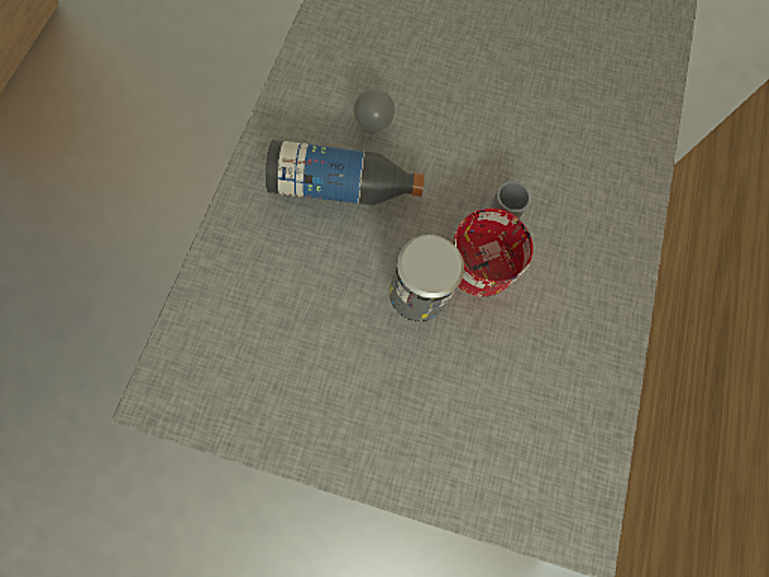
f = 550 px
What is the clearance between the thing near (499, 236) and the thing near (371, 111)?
7 inches
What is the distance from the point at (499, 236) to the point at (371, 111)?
9 inches
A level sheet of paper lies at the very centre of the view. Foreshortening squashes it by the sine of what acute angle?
71°
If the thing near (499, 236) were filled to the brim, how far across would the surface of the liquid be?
4 inches
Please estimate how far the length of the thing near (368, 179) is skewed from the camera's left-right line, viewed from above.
5°
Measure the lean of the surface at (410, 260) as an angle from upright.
89°
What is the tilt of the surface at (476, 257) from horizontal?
0°
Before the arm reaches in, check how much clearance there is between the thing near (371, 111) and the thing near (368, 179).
2 inches
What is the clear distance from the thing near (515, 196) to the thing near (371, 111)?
7 inches
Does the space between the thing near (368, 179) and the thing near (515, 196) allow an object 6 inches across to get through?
no
